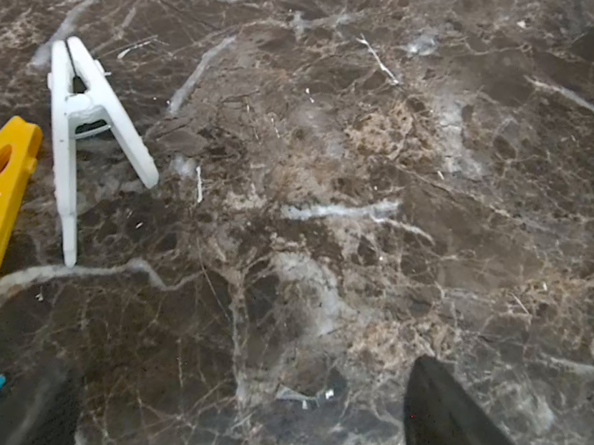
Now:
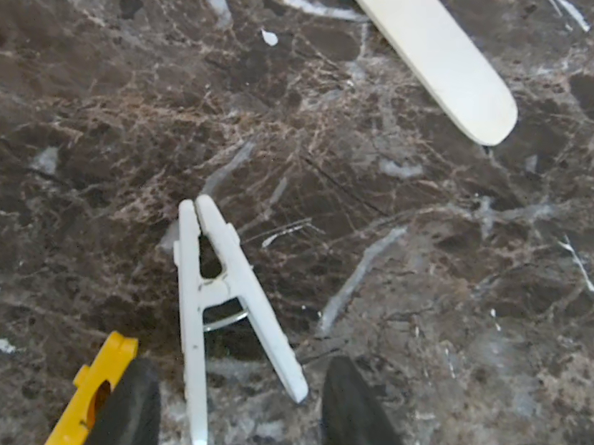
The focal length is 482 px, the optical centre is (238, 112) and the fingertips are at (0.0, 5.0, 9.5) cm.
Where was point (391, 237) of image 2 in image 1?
[223, 44]
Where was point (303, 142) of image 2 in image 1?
out of view
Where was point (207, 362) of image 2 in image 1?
[76, 145]
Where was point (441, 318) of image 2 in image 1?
[267, 97]
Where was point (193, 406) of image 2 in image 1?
[60, 187]
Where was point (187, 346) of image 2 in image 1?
[55, 139]
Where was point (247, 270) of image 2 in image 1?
[107, 87]
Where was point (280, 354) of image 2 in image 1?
[133, 146]
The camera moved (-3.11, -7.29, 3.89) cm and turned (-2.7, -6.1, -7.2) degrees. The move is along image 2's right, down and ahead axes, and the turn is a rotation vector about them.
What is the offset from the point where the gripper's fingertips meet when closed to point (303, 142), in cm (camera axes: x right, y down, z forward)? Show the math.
Match in image 1: out of view, so can't triangulate
Estimated depth: about 16.2 cm
Right of the camera = (x - centre x) * depth / focal length = (303 - 238) * 16.2 / 482 = 2.2 cm
Down from the camera = (y - centre y) * depth / focal length = (142 - 112) * 16.2 / 482 = 1.0 cm
From the fingertips = (right, down, depth) - fingertips = (2.2, 1.0, 16.2) - (0.0, 5.0, 9.5) = (2.2, -4.0, 6.7) cm
Is that point where the fingertips would close? no
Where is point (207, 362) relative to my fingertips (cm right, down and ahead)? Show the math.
Match in image 1: (76, 145)
Lens distortion: small
Corrected for the turn = (76, 145) rotated by (2.7, 6.1, 7.2) degrees = (130, 105)
Parallax in y = 105 - 362 = -257 px
Pixels from centre = 105 - 112 = -7 px
Depth = (focal length * move down - pixels from centre * move ahead) / parallax = (482 * (-7.29) - (-7) * 3.89) / (-257) = (-3513.78 - (-27.23)) / (-257) = -3486.55 / (-257) = 13.6 cm
Right of the camera: about -0.9 cm
Down from the camera: about 6.6 cm
From the fingertips = (right, down, depth) - fingertips = (-0.9, 6.6, 13.6) - (0.0, 5.0, 9.5) = (-0.9, 1.6, 4.1) cm
Is that point where the fingertips would close? no
